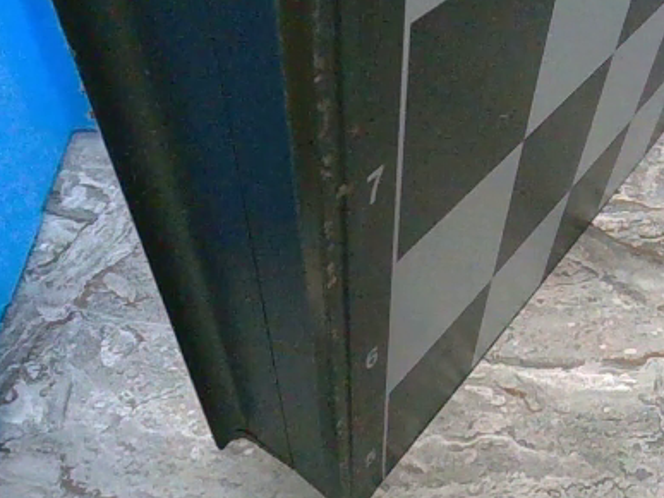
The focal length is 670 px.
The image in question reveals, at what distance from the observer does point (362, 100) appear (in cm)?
7.4

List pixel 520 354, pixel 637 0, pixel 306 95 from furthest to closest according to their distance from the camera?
pixel 520 354
pixel 637 0
pixel 306 95

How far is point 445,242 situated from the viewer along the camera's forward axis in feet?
0.384

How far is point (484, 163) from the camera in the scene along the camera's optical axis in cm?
11.4

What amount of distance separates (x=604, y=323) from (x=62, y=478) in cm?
15.5

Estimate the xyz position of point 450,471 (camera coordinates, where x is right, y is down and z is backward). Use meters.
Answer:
(0.030, 0.056, -0.164)

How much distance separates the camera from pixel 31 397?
18.5 cm

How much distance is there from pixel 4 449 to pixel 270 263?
0.379 ft

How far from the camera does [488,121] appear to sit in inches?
4.18

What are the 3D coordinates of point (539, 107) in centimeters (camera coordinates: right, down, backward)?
(3.8, -2.6, -12.2)

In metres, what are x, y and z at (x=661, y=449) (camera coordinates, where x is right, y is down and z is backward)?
(0.086, 0.052, -0.165)

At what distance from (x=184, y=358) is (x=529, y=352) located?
99 mm

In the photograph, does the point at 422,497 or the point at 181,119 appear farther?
the point at 422,497

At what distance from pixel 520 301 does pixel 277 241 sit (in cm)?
11.6

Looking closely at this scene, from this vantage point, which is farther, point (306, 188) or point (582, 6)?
point (582, 6)

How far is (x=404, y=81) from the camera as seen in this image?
0.080m

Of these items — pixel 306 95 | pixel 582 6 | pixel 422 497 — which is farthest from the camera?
pixel 422 497

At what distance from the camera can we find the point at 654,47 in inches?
6.72

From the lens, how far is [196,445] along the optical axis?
17.2 centimetres

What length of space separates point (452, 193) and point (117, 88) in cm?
5.1

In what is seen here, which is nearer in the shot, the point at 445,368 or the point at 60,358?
the point at 445,368

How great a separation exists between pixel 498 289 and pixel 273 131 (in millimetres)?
98

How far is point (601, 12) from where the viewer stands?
0.126 meters
